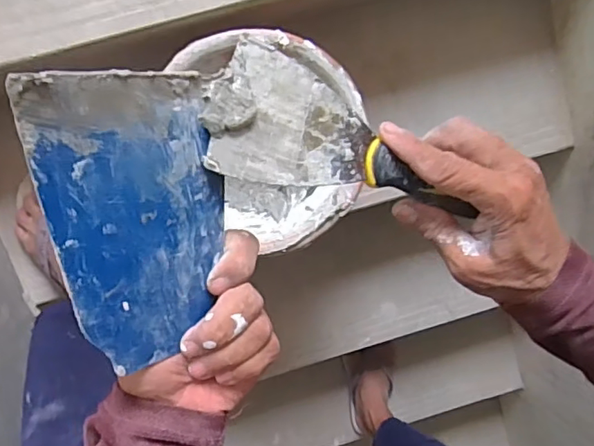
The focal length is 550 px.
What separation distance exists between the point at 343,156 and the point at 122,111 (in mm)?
128

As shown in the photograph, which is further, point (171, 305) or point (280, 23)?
point (280, 23)

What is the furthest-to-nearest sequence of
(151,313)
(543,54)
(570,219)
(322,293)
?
(322,293)
(570,219)
(543,54)
(151,313)

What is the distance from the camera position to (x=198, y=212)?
0.291 metres

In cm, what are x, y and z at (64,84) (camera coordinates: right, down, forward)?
(-9.4, -5.6, 22.1)

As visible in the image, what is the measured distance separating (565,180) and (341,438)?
75.1 cm

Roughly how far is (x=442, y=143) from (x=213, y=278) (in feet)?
0.517

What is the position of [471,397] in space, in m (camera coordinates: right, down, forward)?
(0.415, 0.417, 1.297)

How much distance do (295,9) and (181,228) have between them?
0.502 meters

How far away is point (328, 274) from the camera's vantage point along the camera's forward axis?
107.3 centimetres

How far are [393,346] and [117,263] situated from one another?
99.0cm

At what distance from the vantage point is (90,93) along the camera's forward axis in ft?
0.756

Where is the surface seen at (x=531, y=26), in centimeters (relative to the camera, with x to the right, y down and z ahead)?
(31.4, -26.2, 74.7)

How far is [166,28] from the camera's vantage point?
23.58 inches

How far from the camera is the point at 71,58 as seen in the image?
22.85 inches

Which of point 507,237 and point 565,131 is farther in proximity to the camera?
point 565,131

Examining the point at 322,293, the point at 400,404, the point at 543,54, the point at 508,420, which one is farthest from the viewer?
the point at 508,420

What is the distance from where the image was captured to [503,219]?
1.043 feet

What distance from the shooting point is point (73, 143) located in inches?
9.10

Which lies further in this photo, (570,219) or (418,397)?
(418,397)

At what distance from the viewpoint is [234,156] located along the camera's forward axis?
0.290 meters

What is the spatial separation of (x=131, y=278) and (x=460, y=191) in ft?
0.618

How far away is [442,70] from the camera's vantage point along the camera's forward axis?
79.1cm
